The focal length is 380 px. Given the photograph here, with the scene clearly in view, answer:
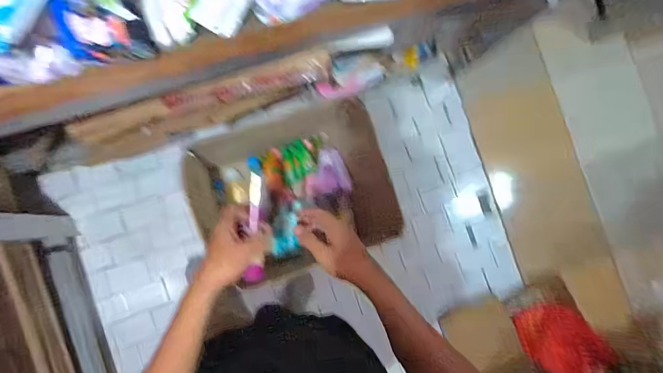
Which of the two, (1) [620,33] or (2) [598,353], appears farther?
(1) [620,33]

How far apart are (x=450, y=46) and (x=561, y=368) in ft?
4.09

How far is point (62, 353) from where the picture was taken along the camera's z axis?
3.439ft

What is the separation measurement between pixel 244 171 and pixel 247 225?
1.340 feet

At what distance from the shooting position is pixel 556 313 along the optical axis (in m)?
1.43

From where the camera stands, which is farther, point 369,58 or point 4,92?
point 369,58

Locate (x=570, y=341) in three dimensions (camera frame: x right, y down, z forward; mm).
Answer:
(851, 554, 1388)

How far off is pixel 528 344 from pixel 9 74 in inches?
69.10

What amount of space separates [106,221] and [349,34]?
1.09 m

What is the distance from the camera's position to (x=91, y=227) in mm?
1303

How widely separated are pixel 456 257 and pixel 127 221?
1.25m

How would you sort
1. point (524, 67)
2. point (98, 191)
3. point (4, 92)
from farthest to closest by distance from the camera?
1. point (524, 67)
2. point (98, 191)
3. point (4, 92)

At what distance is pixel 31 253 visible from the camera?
1.06 m

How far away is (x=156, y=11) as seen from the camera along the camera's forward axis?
1.850ft

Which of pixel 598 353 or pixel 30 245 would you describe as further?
pixel 598 353

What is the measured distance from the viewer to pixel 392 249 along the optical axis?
1473 mm

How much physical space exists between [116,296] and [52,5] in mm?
1108

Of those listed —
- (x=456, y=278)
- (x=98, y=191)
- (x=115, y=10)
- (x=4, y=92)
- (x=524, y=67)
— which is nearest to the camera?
(x=115, y=10)

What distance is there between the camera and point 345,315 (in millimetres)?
1358

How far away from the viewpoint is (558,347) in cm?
141.7

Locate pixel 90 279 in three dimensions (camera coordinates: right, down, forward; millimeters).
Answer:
(-851, 330, 1272)

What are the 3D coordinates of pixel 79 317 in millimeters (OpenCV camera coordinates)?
(-822, 426, 1168)

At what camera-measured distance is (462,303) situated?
1.50m
